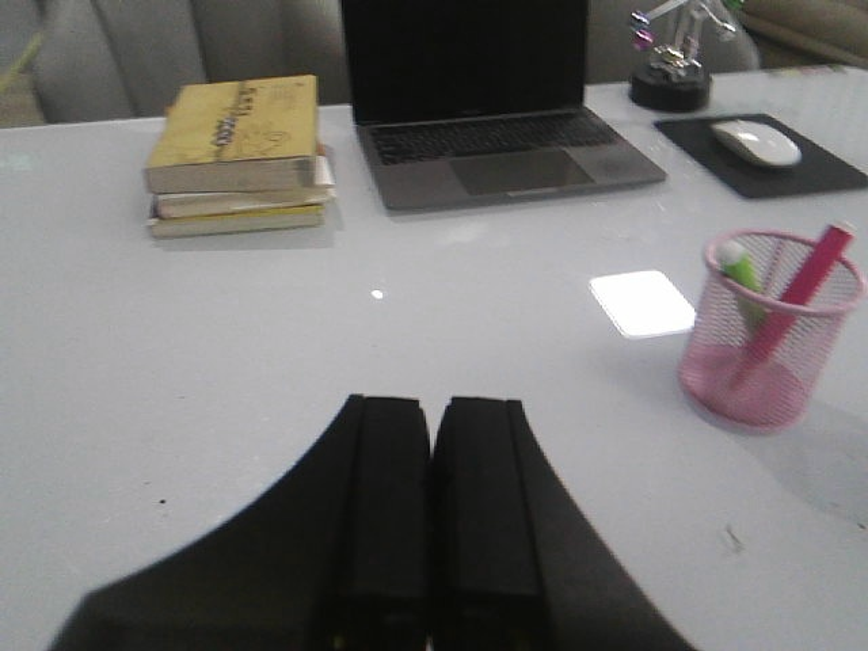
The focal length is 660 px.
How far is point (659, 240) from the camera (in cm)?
62.5
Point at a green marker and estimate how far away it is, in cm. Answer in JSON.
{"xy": [734, 258], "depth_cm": 39.2}
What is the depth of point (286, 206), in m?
0.630
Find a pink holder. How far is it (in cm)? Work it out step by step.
Location: (752, 385)
Edges: (713, 412), (802, 238)
Apparent size = √((802 - 713)² + (412 - 238)²) = 195 px
Physical size ≈ 12.6 cm
Depth = focal length · physical size / apparent size = 660 · 12.6 / 195 = 42.6 cm
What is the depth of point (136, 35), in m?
1.073
